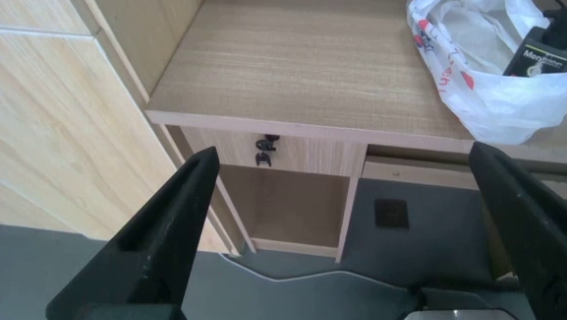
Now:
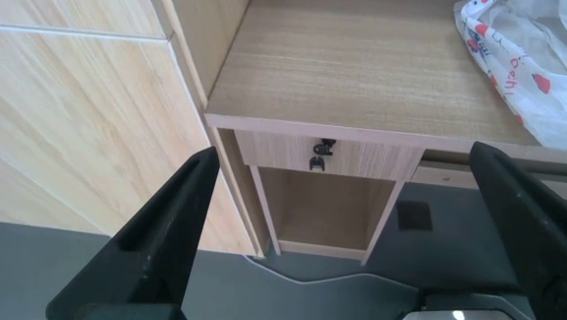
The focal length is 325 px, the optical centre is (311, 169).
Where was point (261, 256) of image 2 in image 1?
[236, 254]
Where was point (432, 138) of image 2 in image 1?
[369, 132]
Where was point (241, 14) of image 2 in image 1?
[193, 12]
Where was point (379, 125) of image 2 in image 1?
[317, 120]
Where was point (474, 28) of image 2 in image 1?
[418, 23]
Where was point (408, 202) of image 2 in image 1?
[385, 200]
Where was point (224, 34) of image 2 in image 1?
[170, 32]
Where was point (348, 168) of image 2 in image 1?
[297, 164]
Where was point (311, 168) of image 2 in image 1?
[259, 164]
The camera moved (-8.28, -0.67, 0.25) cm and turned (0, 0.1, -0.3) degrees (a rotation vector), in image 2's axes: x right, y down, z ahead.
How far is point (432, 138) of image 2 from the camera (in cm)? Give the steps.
Match in image 1: (369, 132)
Lens distortion: small
Corrected for the turn = (369, 132) rotated by (0, -0.1, 0.3) degrees = (369, 132)
Shift in x = 369 - 432 = -63 px
Pixels from centre = 369 - 311 = 58 px
Depth = (focal length · move right - pixels from centre · move ahead) / shift = (325 · (-8.28) - 58 · 0.25) / (-63) = (-2691 - 14.5) / (-63) = -2705.5 / (-63) = 42.9 cm
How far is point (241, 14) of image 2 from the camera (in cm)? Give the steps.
Match in image 1: (193, 12)
Lens distortion: small
Corrected for the turn = (193, 12) rotated by (0, -0.1, 0.3) degrees = (193, 11)
Shift in x = 193 - 241 = -48 px
Pixels from centre = 193 - 311 = -118 px
Depth = (focal length · move right - pixels from centre · move ahead) / shift = (325 · (-8.28) - (-118) · 0.25) / (-48) = (-2691 - (-29.5)) / (-48) = -2661.5 / (-48) = 55.4 cm
